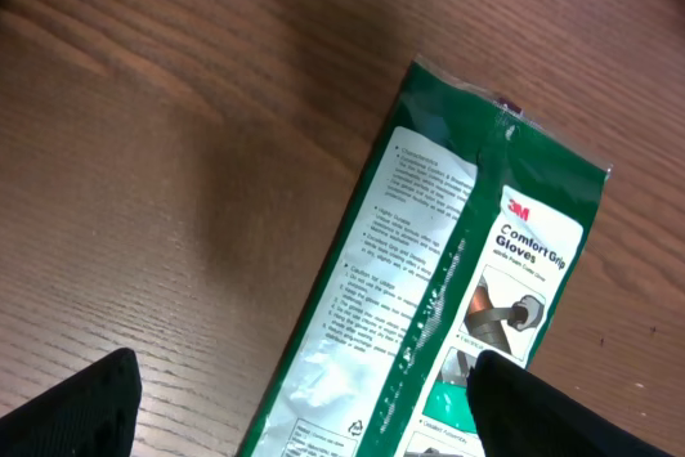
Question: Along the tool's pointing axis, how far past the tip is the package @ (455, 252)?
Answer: 0.125 m

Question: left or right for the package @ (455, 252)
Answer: right

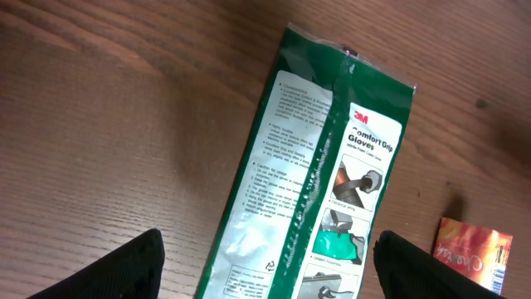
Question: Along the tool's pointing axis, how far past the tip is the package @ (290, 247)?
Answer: 0.089 m

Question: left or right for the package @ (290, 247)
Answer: right

